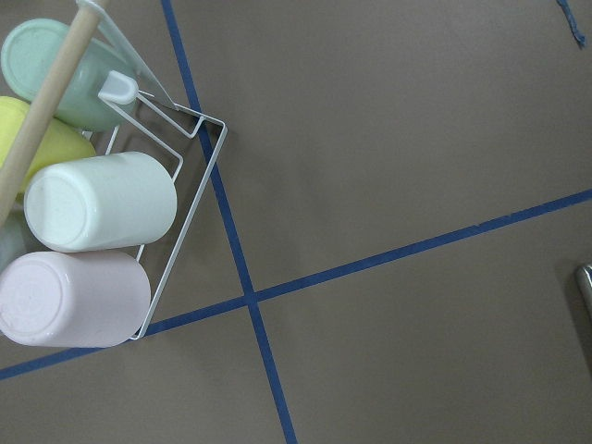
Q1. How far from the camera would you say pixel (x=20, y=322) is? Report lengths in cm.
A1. Depth: 26.7 cm.

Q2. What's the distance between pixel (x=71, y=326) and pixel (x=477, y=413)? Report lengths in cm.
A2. About 36.0 cm, straight-line.

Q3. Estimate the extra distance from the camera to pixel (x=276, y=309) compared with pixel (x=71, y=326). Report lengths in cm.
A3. 15.0 cm behind.

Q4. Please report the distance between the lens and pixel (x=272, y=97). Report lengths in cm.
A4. It's roughly 44.6 cm from the lens.

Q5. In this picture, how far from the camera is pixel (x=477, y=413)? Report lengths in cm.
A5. Estimated at 40.7 cm.

